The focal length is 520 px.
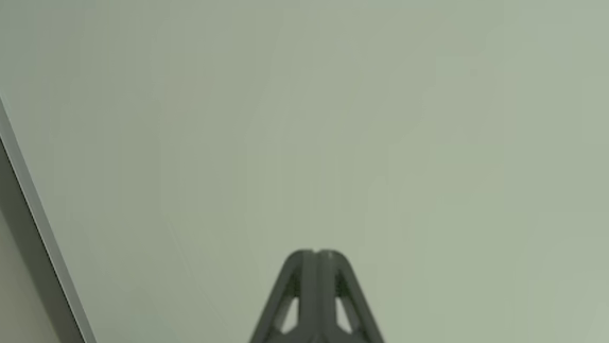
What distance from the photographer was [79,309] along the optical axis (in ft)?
2.53

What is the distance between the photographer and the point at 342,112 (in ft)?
1.96

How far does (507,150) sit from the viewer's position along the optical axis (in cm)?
59.3

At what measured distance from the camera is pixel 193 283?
731 millimetres

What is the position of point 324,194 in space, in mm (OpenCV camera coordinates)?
(27, 29, 647)

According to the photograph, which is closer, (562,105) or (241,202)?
(562,105)

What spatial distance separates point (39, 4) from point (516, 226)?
1.985ft

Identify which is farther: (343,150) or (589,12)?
(343,150)

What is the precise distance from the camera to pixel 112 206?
683 millimetres

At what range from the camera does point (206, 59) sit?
0.59 metres

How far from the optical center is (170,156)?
0.64m

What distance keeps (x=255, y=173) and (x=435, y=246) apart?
251mm

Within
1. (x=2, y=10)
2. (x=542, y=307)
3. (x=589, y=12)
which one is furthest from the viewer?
(x=542, y=307)

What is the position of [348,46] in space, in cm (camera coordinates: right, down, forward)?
(4.9, -13.1, 56.5)

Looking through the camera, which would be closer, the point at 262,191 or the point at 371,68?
the point at 371,68

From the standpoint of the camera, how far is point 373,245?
2.218ft

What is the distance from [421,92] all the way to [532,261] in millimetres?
275

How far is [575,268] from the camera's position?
0.66m

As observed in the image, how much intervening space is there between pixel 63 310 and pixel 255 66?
1.855 feet

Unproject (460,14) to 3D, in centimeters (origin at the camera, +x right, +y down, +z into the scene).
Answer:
(15.8, -15.6, 53.6)

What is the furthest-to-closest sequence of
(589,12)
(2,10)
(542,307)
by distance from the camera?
(542,307)
(2,10)
(589,12)

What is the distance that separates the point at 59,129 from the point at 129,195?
0.12 metres

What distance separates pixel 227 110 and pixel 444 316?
1.358ft
